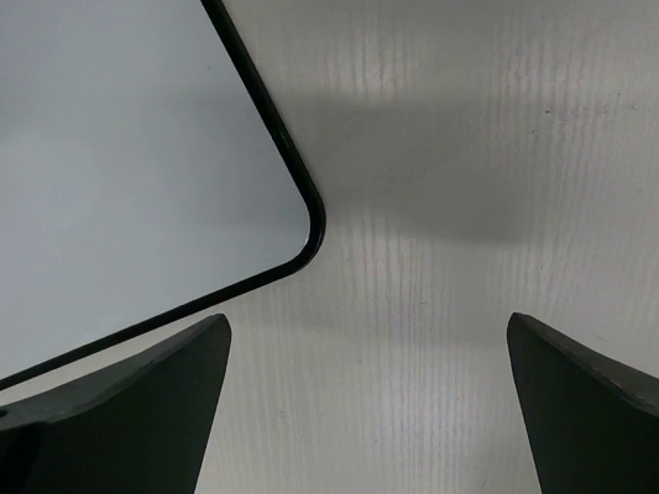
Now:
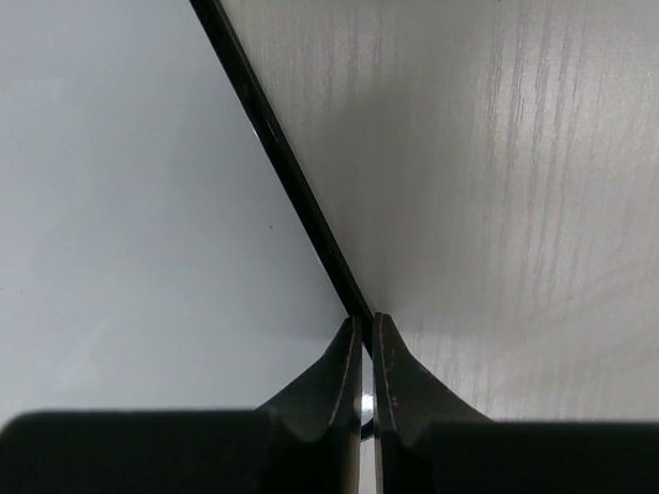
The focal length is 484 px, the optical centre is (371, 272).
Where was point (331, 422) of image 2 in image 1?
on the gripper
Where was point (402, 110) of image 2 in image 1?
out of view
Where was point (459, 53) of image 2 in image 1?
out of view
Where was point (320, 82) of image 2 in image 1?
out of view
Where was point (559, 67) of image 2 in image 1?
out of view
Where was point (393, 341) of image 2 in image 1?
on the gripper
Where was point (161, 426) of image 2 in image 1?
on the gripper
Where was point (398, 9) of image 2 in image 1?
out of view
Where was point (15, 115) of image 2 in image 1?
out of view
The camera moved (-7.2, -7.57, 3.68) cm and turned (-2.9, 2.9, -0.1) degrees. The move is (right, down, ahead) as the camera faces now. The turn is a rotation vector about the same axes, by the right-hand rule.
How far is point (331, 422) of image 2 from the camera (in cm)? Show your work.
In image 1: it moves with the camera, so can't triangulate
Depth ≈ 7.1 cm
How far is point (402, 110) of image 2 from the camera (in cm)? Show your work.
In image 1: out of view, so can't triangulate
Depth ≈ 11.9 cm
